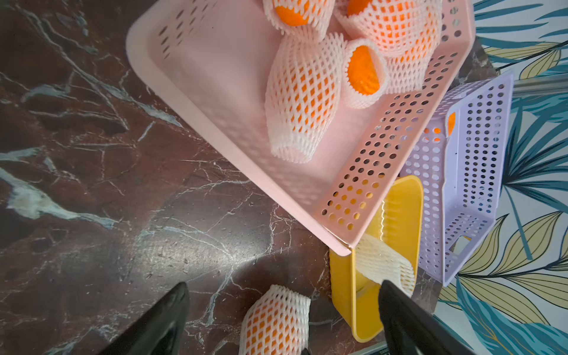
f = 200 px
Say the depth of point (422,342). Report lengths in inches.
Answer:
2.6 in
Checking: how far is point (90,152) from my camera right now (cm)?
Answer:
16.6 cm
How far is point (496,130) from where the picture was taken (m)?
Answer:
0.429 m
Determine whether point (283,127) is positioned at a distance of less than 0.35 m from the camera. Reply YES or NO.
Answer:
YES
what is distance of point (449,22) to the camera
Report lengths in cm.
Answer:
27.9 cm
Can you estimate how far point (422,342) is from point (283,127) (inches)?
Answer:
6.3 in
